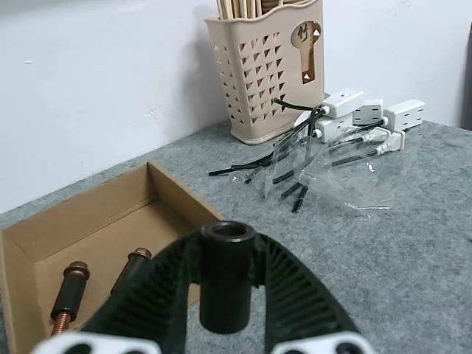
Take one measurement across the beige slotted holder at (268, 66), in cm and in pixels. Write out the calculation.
True span ≈ 14.8 cm
Edge pixels: (218, 72), (324, 70)
Apparent span = sqrt((324 - 218)^2 + (72 - 70)^2) = 106 px
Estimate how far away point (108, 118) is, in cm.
44.7
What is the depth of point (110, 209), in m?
0.345
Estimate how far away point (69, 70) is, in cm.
40.2
